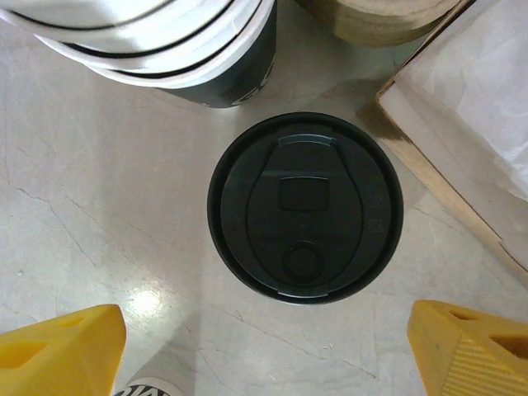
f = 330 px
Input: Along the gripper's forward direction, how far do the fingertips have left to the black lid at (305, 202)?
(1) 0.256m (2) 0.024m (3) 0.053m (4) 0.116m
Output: (3)
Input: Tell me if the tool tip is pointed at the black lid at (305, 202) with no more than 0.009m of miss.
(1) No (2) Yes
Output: (1)
